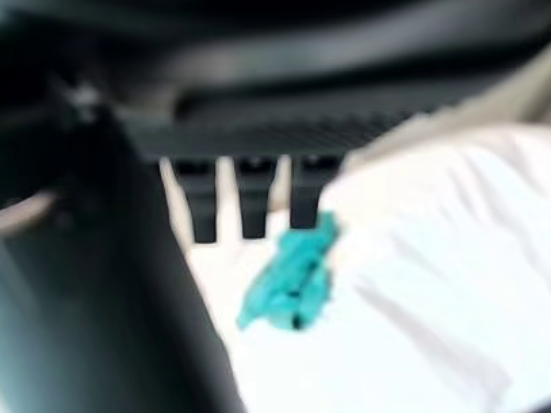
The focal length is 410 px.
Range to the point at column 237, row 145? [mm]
97 mm
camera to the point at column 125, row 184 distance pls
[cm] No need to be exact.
7 cm
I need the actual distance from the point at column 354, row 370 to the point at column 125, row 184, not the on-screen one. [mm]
536 mm
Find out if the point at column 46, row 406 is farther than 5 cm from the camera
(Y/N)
Y
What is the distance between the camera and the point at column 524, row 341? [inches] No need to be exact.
21 in
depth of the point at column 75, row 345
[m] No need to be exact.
0.06 m
